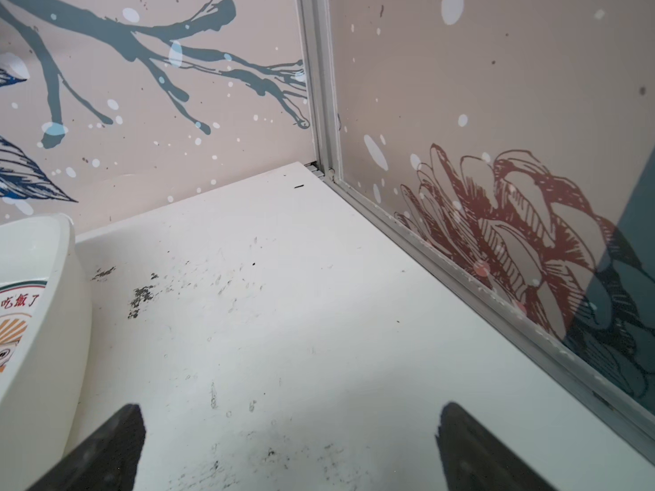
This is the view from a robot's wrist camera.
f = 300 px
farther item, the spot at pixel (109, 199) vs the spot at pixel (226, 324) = the spot at pixel (109, 199)
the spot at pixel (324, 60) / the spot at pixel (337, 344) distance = 41.4 centimetres
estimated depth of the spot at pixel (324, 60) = 47.4 centimetres
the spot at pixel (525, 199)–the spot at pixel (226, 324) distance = 27.4 centimetres
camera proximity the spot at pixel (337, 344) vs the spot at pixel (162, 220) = the spot at pixel (337, 344)
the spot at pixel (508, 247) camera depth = 29.6 centimetres
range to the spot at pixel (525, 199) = 26.4 centimetres
